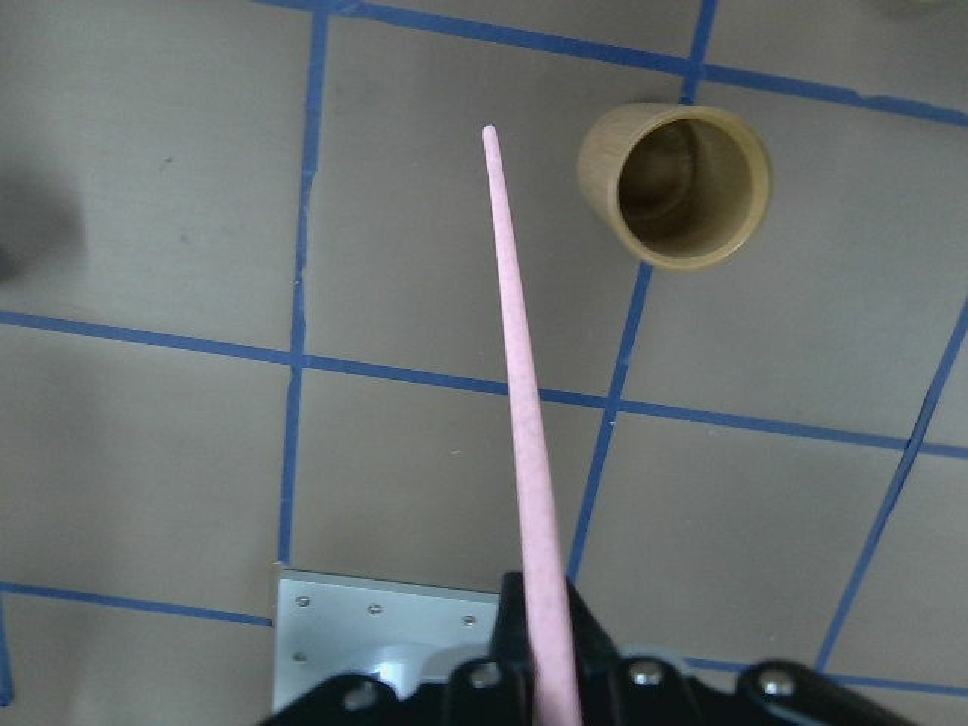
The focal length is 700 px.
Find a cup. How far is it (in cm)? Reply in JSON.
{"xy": [673, 177], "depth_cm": 46.3}
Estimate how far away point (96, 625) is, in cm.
60.9
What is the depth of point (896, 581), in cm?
59.6
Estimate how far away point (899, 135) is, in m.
0.465
